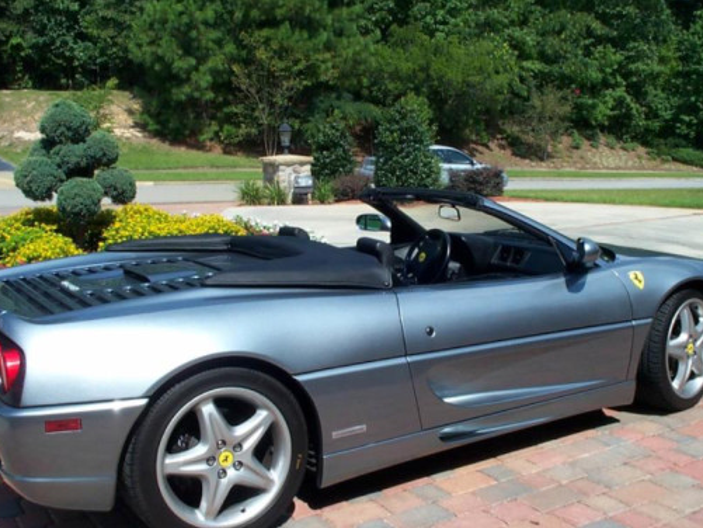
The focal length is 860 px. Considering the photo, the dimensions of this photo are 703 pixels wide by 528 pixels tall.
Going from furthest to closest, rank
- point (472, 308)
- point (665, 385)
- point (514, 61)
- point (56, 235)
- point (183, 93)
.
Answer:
point (514, 61)
point (183, 93)
point (56, 235)
point (665, 385)
point (472, 308)

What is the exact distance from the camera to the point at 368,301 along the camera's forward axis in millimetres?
3598

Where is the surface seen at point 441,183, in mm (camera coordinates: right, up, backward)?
(2297, 2059, -21909)

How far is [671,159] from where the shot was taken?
156 ft

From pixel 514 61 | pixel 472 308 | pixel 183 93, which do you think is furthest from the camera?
pixel 514 61

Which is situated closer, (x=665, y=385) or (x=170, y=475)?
(x=170, y=475)

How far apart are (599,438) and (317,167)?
1792 centimetres

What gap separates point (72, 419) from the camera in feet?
9.69

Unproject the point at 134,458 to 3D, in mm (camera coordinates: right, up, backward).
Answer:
(-775, -693, -3039)

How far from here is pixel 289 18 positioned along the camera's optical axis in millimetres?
35830

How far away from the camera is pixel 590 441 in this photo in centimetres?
436

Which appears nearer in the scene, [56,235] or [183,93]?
[56,235]

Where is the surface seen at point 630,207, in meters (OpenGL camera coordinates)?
(5.47, 1.11, -16.72)

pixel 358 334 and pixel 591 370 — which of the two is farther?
pixel 591 370

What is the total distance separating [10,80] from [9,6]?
5.52 m

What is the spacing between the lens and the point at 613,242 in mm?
11265

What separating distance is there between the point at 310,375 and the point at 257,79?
33912mm

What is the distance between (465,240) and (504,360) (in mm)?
880

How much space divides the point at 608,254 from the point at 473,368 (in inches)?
51.3

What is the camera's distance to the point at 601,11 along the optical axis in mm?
47921

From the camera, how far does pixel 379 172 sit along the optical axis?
21.4 metres

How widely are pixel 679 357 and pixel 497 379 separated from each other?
1.36 metres

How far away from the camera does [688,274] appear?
465 centimetres
